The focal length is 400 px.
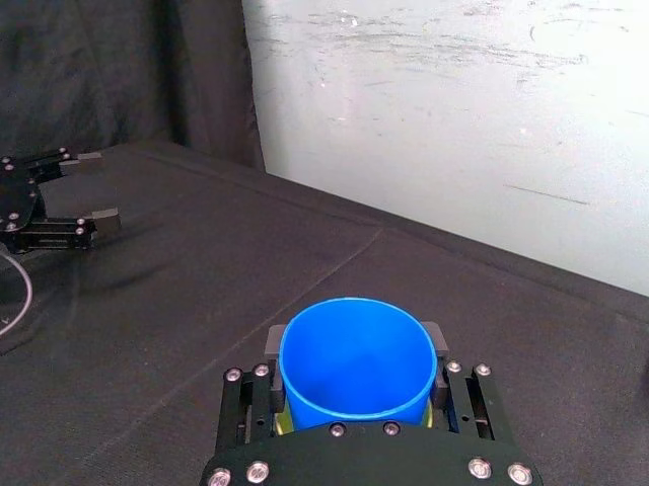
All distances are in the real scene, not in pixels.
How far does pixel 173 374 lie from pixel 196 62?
0.691 metres

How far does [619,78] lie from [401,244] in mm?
348

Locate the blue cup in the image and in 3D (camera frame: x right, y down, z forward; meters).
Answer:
[356, 355], at (0.013, 0.050, 0.189)

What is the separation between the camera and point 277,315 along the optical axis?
336mm

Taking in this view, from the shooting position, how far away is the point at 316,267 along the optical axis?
1.281 ft

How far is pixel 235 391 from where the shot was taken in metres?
0.152

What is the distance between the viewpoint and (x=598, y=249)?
22.71 inches

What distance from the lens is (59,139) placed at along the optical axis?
0.687 meters

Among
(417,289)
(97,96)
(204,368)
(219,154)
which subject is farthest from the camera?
(219,154)

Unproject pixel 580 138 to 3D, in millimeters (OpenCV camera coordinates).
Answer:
(339, -150, 532)

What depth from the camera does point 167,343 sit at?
31.3 cm

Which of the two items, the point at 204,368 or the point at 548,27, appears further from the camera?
the point at 548,27

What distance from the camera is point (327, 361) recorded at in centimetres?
18.8

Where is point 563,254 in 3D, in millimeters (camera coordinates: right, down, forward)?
(364, 8, 614)

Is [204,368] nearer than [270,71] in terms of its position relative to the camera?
Yes

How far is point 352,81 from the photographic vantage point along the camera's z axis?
0.750 m

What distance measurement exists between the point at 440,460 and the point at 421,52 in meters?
0.653

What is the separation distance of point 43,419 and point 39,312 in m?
0.129
